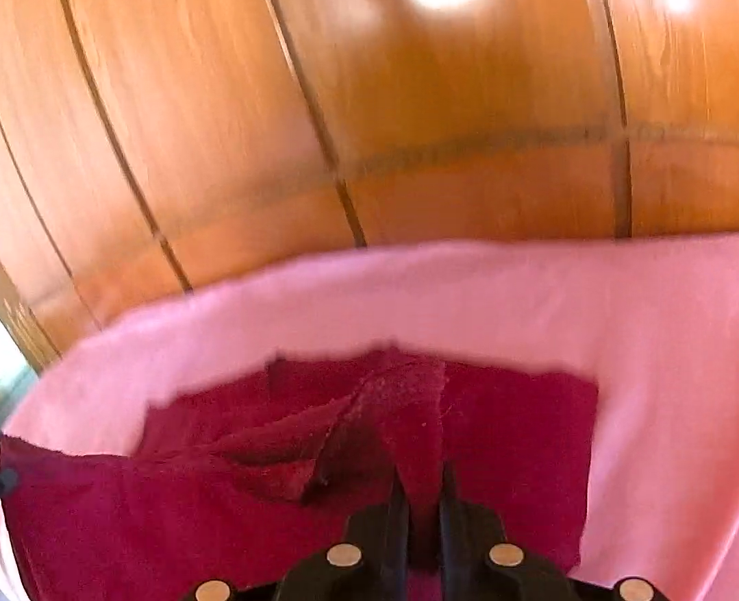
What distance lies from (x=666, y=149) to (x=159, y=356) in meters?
0.780

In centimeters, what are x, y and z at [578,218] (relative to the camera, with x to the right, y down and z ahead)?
(26.3, -11.5, 49.3)

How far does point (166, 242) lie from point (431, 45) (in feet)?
1.846

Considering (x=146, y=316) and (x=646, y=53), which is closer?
(x=646, y=53)

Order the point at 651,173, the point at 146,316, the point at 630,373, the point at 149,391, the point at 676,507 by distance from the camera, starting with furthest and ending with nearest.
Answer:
1. the point at 146,316
2. the point at 149,391
3. the point at 651,173
4. the point at 630,373
5. the point at 676,507

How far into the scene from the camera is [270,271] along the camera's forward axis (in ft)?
2.263

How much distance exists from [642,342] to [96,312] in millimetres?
1109

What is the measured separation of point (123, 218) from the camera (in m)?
0.719

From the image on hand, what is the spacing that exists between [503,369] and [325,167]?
37.0 centimetres

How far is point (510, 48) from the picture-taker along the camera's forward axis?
40.5cm

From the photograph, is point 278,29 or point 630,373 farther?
point 278,29

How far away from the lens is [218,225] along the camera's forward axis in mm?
674

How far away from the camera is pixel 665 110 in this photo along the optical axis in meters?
0.373

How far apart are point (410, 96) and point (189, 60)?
13.23 inches

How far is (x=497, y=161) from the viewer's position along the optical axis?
0.490 metres

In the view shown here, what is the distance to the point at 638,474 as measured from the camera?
0.745 ft

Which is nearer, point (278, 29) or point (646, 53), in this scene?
point (646, 53)

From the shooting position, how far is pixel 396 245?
1.976 feet

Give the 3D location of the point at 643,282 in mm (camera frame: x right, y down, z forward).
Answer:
(287, -30, 382)

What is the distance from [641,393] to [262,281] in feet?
1.857

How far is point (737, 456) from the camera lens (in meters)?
0.196

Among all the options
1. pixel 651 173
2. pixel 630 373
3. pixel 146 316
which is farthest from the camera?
pixel 146 316

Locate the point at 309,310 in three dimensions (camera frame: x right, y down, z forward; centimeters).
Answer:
(-8.0, 1.2, 55.7)
